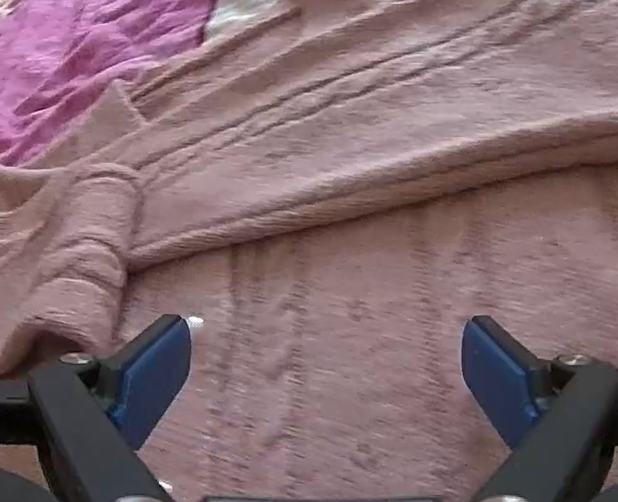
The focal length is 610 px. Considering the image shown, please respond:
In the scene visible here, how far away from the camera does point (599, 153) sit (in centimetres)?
19.2

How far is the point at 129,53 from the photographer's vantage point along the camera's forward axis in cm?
47.4

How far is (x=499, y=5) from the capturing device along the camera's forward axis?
26.2cm

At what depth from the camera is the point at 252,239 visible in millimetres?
255

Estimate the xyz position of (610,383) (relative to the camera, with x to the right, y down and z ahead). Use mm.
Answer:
(45, 21, 85)

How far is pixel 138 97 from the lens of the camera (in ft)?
1.295

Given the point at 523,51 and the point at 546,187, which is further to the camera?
the point at 523,51

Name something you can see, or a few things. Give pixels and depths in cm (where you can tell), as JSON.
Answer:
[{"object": "cardigan", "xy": [450, 127], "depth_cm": 23.4}, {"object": "sleeve", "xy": [50, 244]}]

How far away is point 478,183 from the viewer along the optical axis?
0.215 metres

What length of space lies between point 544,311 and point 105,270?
18.5 centimetres

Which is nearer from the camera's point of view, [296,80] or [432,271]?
[432,271]

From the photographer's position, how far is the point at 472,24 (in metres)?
0.266

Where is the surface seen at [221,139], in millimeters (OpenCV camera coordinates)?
(-43, -55, 301)

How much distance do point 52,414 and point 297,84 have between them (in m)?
0.246

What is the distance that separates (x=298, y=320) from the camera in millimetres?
222

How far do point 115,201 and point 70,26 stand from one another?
1.294 feet

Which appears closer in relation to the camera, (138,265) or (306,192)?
(306,192)

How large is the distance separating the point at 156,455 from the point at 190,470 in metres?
0.017
